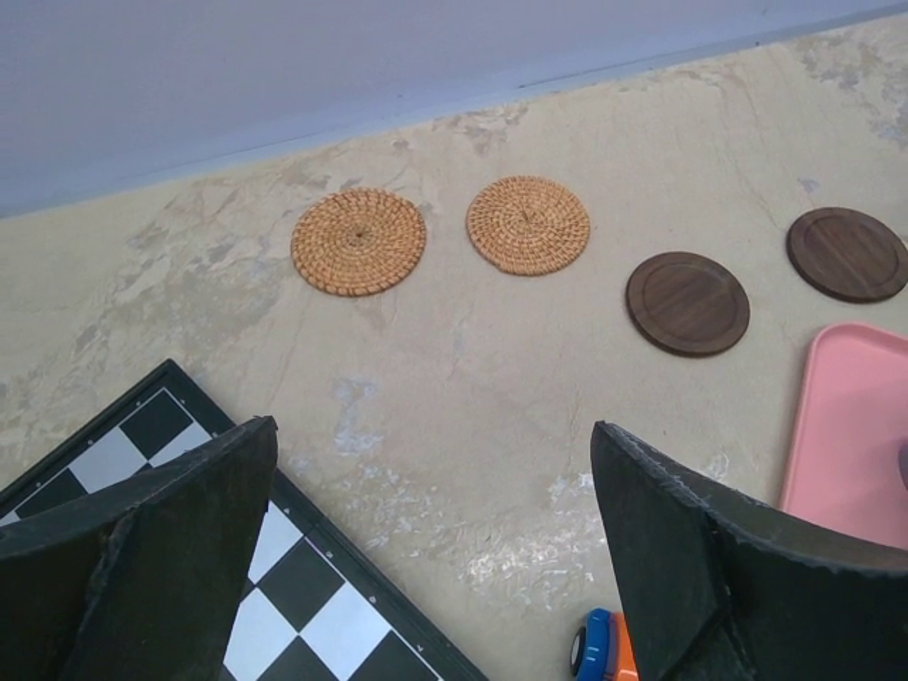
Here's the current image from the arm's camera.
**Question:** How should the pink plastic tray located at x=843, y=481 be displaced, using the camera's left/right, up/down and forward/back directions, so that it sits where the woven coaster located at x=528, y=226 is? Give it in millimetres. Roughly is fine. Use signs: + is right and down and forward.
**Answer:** -188, -182, 98

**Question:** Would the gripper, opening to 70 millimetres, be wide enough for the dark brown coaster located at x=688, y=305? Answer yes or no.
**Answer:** No

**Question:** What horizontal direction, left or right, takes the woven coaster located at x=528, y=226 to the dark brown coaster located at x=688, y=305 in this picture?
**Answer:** right

